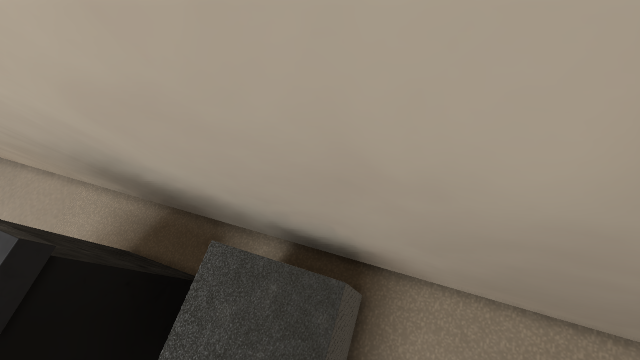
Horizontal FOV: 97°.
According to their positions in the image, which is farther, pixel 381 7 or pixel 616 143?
pixel 616 143

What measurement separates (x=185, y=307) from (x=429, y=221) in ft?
1.774

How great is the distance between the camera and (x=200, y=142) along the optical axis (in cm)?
39.0

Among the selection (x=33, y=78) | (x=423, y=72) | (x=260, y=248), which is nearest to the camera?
(x=423, y=72)

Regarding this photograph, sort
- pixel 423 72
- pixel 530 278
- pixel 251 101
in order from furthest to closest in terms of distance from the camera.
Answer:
pixel 530 278
pixel 251 101
pixel 423 72

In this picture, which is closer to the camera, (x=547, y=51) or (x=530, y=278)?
(x=547, y=51)

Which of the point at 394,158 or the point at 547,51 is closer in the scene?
the point at 547,51

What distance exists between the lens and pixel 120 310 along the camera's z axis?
677 millimetres

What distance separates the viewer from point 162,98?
0.304 metres

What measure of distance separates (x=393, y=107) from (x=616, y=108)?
11.7cm

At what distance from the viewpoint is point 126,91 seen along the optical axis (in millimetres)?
315

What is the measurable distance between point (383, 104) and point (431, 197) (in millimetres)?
161

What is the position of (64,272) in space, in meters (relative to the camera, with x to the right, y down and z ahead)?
(-0.488, 0.177, 0.547)

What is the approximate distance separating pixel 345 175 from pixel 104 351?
733 mm

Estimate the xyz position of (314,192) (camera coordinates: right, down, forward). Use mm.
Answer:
(-8, 19, 436)

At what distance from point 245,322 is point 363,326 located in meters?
0.450

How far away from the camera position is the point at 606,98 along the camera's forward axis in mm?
146

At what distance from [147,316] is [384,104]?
85.4cm

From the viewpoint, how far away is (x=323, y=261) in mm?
995

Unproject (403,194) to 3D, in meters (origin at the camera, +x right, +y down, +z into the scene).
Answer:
(0.099, 0.017, 0.338)

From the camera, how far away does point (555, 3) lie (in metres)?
0.115

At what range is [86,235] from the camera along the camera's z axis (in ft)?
4.141

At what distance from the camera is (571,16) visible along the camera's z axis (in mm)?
118
